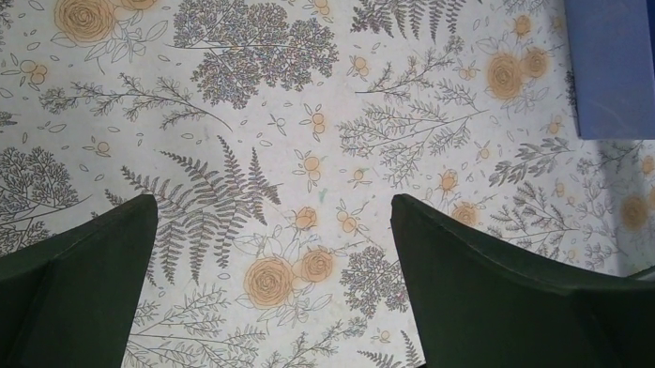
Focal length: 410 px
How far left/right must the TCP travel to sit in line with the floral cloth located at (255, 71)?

left: 1.8 centimetres

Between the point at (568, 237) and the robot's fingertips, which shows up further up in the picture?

the robot's fingertips

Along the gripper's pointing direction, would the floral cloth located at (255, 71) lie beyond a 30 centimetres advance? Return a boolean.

false

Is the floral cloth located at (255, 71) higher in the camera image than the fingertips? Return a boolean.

true

